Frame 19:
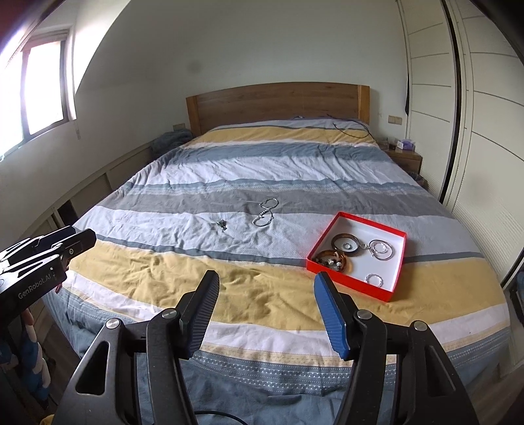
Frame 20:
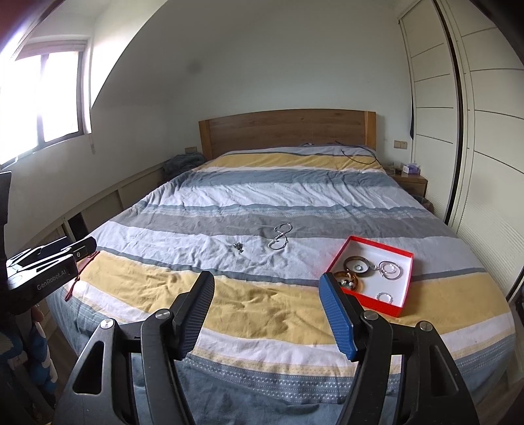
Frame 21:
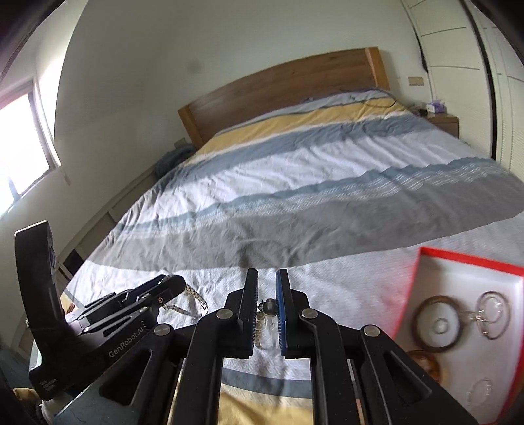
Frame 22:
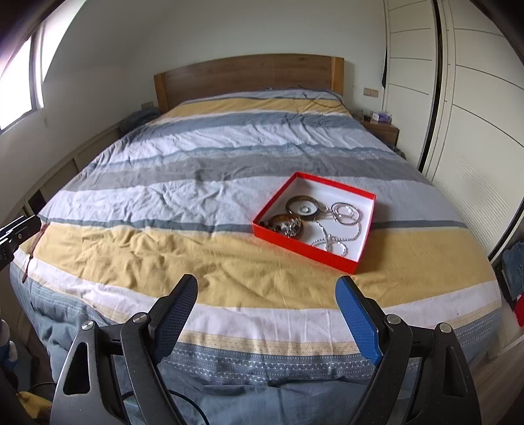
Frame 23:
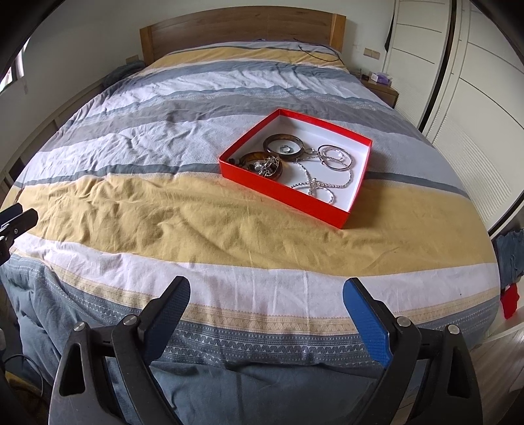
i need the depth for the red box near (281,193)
Around 26.9 centimeters.
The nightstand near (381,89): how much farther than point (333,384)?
Around 107.4 centimeters.
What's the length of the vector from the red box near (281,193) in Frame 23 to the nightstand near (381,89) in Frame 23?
Around 173.2 centimeters.
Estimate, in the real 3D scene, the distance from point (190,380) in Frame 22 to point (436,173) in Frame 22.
Around 167.1 centimeters.
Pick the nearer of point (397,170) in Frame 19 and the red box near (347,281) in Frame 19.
The red box near (347,281) in Frame 19.
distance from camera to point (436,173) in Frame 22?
Around 103.9 centimeters.
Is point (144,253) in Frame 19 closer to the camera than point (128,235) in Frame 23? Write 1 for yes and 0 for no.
0
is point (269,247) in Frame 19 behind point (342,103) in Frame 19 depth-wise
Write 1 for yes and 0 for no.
0
